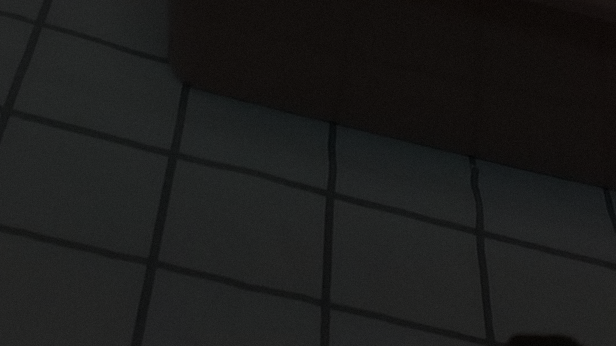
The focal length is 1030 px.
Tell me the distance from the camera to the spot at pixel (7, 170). 0.264 m
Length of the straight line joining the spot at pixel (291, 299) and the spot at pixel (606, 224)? 0.113 m
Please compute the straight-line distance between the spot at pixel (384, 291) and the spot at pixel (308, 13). 0.076 m
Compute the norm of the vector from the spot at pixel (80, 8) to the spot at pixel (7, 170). 0.071 m
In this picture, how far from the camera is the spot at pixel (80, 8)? 0.314 m
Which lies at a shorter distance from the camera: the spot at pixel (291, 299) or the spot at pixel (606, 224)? The spot at pixel (291, 299)
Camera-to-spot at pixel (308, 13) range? 0.264 m
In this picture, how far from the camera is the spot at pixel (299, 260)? 0.274 m
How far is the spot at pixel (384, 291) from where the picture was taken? 0.275 m
